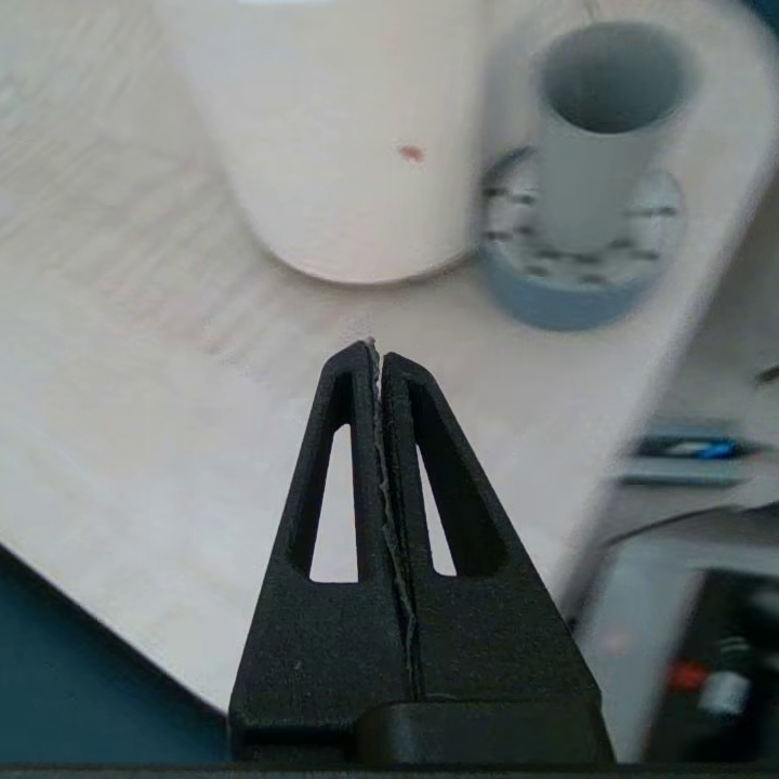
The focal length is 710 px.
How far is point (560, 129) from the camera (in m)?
0.337
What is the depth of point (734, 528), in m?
0.855
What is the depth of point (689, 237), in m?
0.473
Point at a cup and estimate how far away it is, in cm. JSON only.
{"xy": [615, 71], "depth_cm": 37.2}
